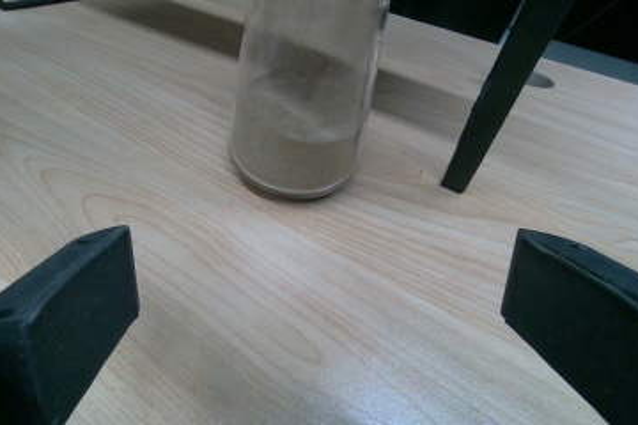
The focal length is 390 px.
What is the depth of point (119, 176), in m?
0.156
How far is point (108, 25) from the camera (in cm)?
26.5
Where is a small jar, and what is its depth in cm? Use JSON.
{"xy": [312, 39], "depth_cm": 12.3}
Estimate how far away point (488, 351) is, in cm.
12.0
